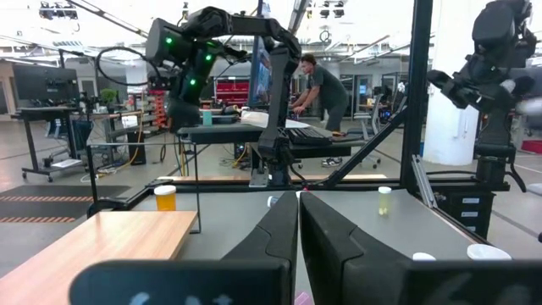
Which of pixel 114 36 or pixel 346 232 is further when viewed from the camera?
pixel 114 36

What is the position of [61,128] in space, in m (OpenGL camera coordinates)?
(-2.695, 0.339, -3.448)

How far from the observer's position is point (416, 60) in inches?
26.54

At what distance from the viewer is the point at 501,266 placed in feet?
0.12

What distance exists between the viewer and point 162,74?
0.54 metres

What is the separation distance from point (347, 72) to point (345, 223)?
432.2 centimetres

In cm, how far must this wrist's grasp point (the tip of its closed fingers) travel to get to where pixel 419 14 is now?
71.7

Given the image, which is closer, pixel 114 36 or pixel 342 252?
pixel 342 252

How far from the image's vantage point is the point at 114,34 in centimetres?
396.6

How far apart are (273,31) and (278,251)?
67.1cm

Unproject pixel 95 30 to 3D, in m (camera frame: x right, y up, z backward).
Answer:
(-2.585, 1.811, -3.935)

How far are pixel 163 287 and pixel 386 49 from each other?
459.8 centimetres

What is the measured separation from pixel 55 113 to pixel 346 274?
13.761ft

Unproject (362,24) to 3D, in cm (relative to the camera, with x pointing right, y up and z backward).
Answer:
(127.4, 185.5, -389.0)

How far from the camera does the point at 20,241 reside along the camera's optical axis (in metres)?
1.71

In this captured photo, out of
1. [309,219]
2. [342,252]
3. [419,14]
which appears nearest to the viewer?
[342,252]

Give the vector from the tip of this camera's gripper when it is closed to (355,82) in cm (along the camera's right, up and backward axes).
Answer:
(121.1, 110.2, -398.4)

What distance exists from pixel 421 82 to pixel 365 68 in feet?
11.94

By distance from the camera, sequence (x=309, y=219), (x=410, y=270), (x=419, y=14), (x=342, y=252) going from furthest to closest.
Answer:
(x=419, y=14), (x=309, y=219), (x=342, y=252), (x=410, y=270)

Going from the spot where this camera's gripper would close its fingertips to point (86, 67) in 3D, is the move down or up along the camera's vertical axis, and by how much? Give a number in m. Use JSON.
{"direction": "up", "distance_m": 1.329}

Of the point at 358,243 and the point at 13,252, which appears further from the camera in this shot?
the point at 13,252

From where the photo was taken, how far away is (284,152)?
2.486 ft

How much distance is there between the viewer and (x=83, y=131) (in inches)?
137.32

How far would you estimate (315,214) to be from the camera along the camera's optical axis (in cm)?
8.3

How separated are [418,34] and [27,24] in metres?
5.22

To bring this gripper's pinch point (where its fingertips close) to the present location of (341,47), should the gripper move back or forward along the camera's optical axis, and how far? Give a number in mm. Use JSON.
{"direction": "forward", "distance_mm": 3925}

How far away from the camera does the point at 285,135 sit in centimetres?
74.7
